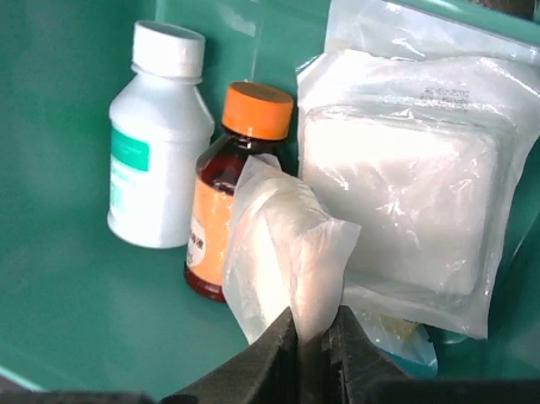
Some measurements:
Does the large gauze bag at (415, 199) span more than 20 centimetres in width? Answer yes or no.
No.
Estimate the width of the white bottle: is it above 2 centimetres? Answer yes or no.
Yes.
Which horizontal direction does the white bottle take toward the large gauze bag at (415, 199) in this image, right or left?
Right.
